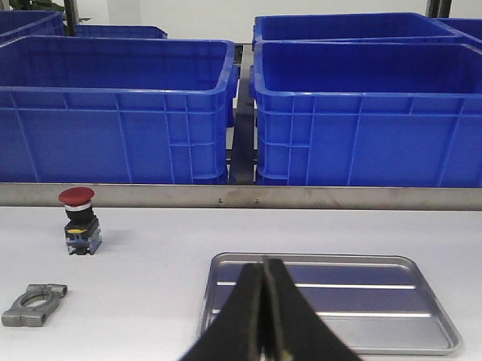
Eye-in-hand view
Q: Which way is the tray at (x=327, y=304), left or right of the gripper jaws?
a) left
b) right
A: b)
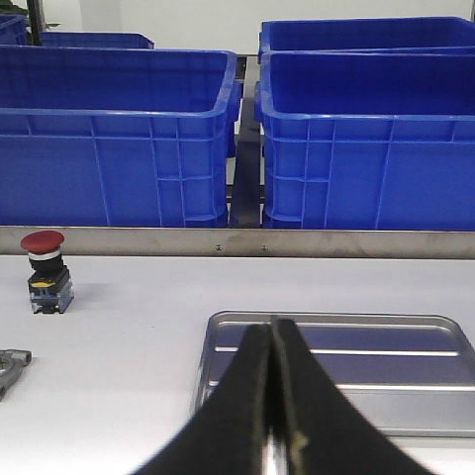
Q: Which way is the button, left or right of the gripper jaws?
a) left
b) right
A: a)
